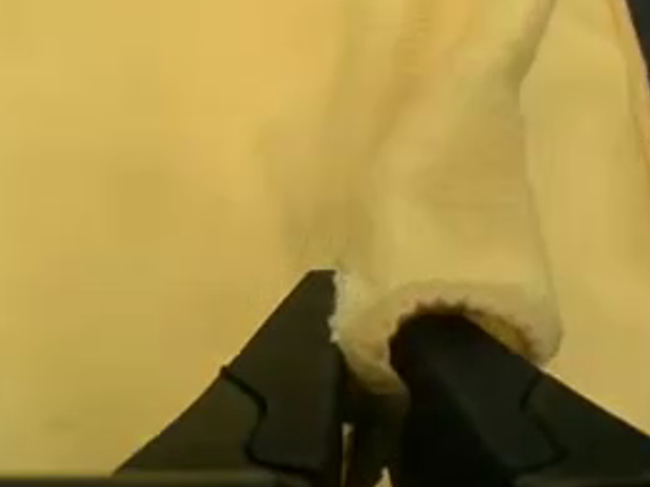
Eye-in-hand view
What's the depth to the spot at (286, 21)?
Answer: approximately 18.9 cm
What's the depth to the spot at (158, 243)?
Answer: approximately 16.1 cm
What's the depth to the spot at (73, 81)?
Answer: approximately 17.3 cm
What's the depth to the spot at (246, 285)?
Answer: approximately 15.9 cm
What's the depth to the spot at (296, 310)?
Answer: approximately 9.2 cm
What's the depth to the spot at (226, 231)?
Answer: approximately 16.3 cm
